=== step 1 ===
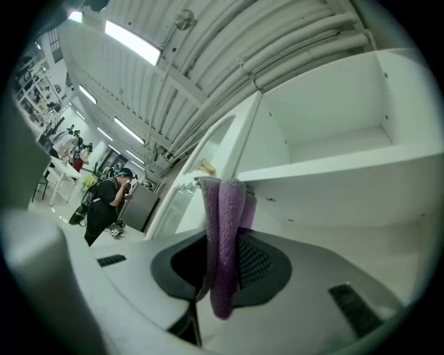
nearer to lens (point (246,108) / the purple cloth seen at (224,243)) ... The purple cloth seen at (224,243).
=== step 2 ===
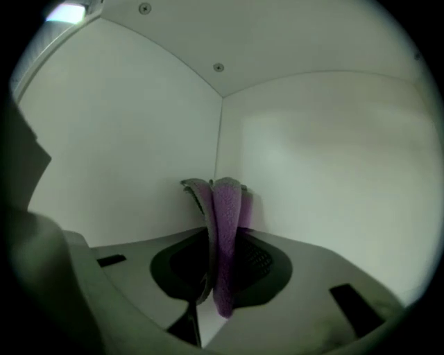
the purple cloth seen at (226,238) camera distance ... 8.5 cm.
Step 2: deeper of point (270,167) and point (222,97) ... Point (222,97).
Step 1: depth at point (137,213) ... 173.9 cm.
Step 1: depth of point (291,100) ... 25.2 cm.
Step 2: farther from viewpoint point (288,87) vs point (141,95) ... Point (288,87).
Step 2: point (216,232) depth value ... 8.5 cm.
